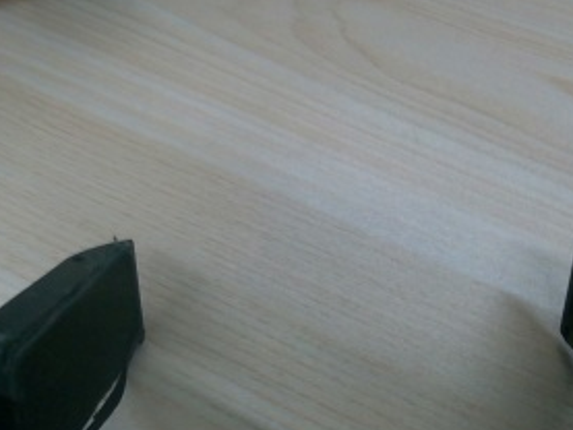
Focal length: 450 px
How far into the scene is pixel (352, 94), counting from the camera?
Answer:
Around 12.8 cm.
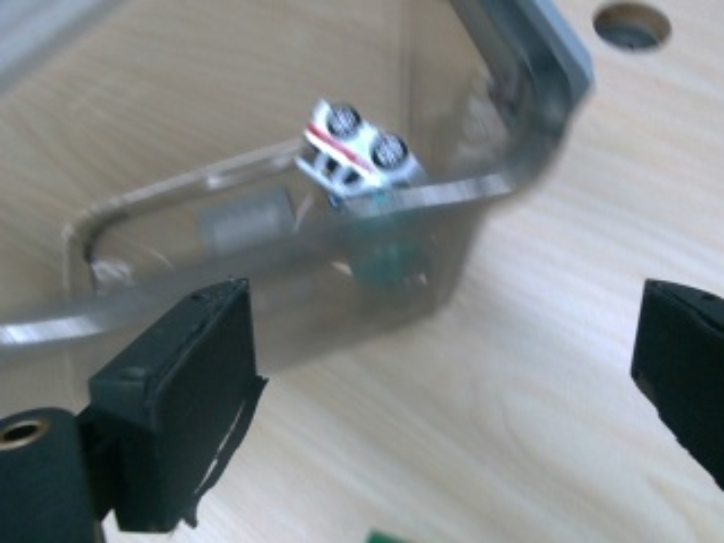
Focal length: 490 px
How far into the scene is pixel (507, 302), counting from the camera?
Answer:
Around 23.8 cm.
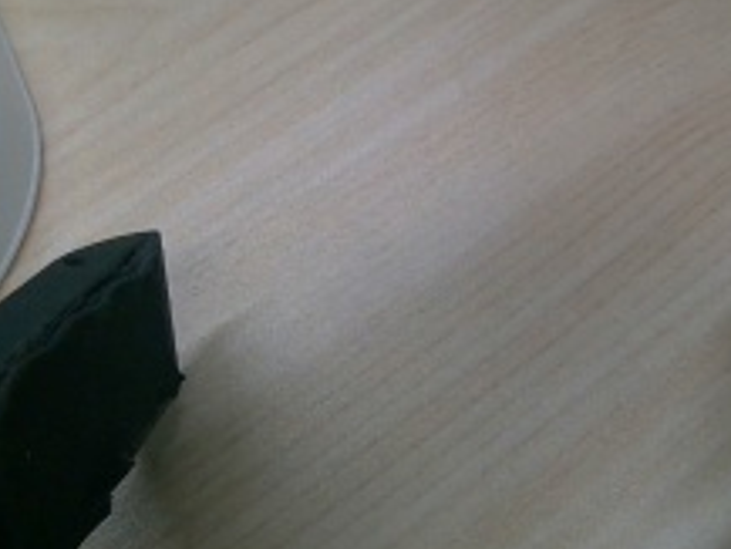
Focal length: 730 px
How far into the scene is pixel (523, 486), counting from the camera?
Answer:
Around 9.6 cm.
